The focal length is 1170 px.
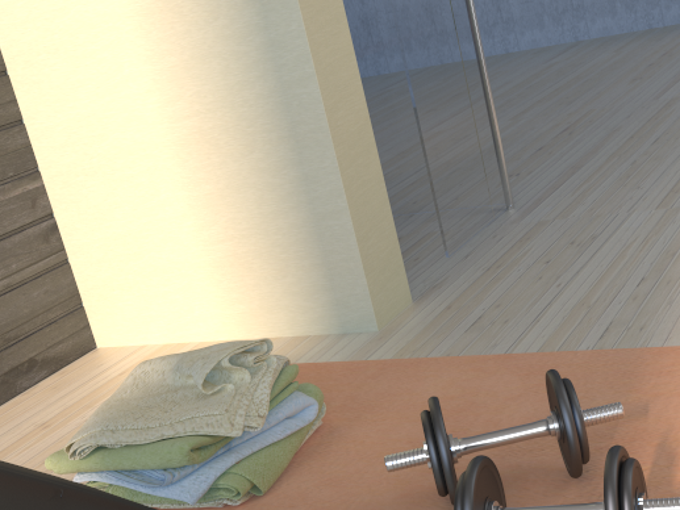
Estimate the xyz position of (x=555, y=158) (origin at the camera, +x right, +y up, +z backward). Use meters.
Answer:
(0.79, 0.35, -4.25)

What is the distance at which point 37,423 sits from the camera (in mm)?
2736

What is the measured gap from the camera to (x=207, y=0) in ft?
8.91

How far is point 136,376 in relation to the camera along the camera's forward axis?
2.33 meters

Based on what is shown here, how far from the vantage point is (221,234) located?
9.56 feet

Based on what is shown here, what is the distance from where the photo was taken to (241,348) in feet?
7.11

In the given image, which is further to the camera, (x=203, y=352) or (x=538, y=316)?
(x=538, y=316)

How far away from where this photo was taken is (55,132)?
10.0 ft

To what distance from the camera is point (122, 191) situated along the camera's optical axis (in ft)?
9.89

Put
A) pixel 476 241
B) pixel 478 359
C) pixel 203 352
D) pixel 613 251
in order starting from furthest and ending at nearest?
pixel 476 241
pixel 613 251
pixel 478 359
pixel 203 352

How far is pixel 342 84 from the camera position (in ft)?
9.00

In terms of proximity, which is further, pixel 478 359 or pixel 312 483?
pixel 478 359

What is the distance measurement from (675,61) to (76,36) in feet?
12.4

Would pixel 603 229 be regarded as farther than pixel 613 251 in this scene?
Yes

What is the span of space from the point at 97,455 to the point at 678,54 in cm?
477

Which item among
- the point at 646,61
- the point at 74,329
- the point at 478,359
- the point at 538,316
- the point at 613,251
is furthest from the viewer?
the point at 646,61

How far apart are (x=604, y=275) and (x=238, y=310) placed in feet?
3.01

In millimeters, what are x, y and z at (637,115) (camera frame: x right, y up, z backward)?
(1209, 571, -4701)

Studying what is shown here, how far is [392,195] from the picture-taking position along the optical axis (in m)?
3.86

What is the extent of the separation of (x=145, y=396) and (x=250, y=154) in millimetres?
775

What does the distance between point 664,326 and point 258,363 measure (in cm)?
85

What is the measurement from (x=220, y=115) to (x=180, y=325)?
596 mm

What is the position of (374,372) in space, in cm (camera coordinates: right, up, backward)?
(7, -25, -252)
